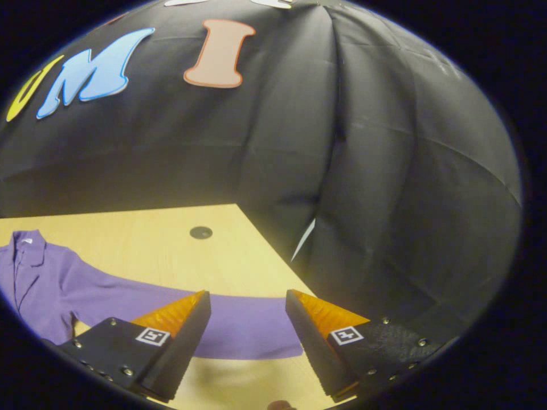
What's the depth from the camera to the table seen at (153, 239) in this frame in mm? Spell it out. three hundred three millimetres
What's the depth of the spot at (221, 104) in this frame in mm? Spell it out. four hundred thirty-nine millimetres
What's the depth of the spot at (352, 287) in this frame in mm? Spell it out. four hundred thirty-four millimetres
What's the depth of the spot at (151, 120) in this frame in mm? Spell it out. three hundred fifty-two millimetres
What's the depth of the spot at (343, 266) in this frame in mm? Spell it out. four hundred sixty millimetres
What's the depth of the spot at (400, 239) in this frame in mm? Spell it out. three hundred fifty-seven millimetres
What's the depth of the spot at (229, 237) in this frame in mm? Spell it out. three hundred sixty-four millimetres
